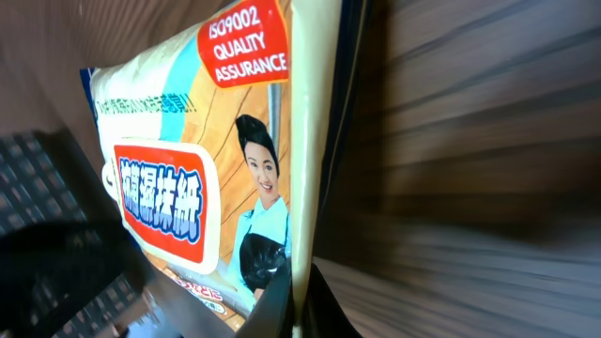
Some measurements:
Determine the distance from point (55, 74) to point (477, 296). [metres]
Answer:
0.459 m.
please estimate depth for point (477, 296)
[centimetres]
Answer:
8.6 cm.
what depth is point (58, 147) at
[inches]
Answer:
19.6 in.
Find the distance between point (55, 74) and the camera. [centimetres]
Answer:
35.8 cm.
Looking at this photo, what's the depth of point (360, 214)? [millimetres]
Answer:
103 mm.
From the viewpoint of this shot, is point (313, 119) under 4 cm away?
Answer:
No.
